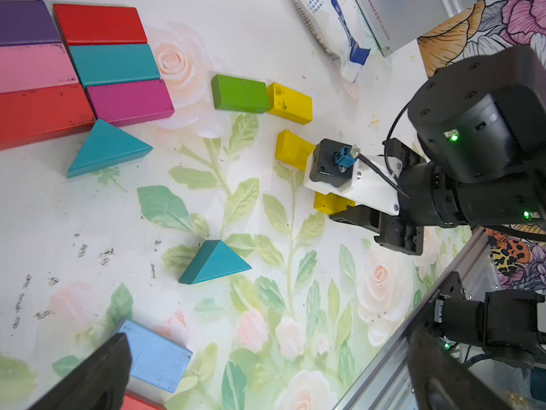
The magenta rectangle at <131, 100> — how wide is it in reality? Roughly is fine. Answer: 0.03 meters
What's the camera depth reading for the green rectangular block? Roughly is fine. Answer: 0.29 meters
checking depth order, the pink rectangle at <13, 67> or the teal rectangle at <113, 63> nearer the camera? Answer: The pink rectangle
